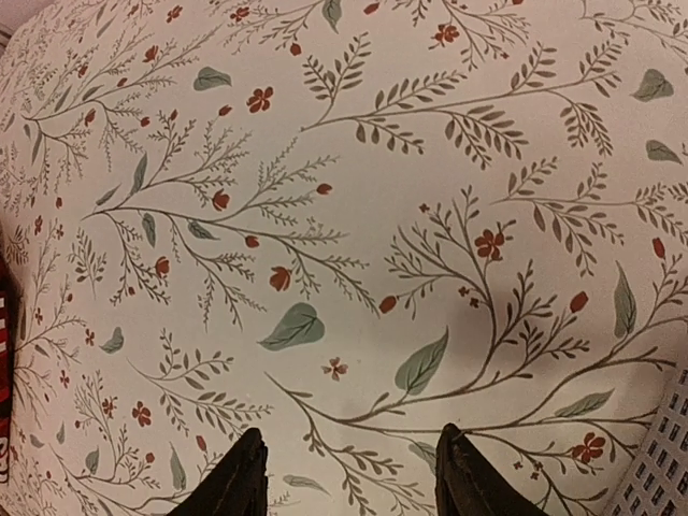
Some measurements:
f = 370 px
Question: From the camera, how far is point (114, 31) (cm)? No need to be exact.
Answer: I'd say 25 centimeters.

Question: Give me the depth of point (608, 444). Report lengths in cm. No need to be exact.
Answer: 12 centimeters or so.

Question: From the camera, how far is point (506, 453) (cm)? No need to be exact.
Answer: The camera is 13 centimeters from point (506, 453).

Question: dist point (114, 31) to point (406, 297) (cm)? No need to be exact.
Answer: Around 34 centimeters.

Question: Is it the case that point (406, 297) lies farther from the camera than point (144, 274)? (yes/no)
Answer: no

